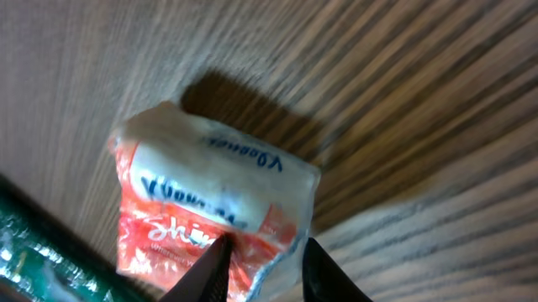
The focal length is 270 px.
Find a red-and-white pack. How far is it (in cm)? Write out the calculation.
Position in the image: (212, 184)
Opposite edges: (121, 186), (309, 224)
Size in pixels = sqrt((309 - 121)^2 + (224 - 186)^2) = 192 px
Real size ≈ 6.1 cm
Depth = focal length * real size / size in pixels = 270 * 6.1 / 192 = 8.6 cm
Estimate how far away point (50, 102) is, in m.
0.12
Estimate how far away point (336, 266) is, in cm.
7.0
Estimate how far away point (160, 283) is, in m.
0.11
